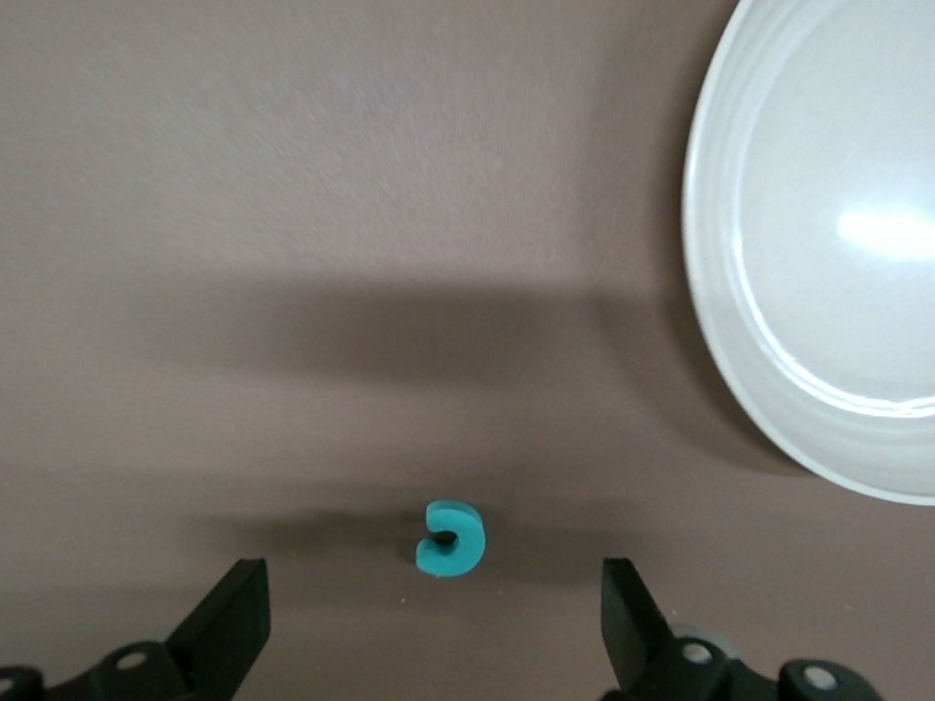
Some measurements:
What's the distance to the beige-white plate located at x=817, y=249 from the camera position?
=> 19.0 cm
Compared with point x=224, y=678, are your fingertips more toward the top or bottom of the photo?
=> Top
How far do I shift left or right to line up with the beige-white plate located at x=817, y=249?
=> Right: 12.7 cm
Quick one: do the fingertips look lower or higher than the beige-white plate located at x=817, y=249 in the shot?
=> Lower
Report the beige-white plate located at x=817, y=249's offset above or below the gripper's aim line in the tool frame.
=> Up: 9.6 cm
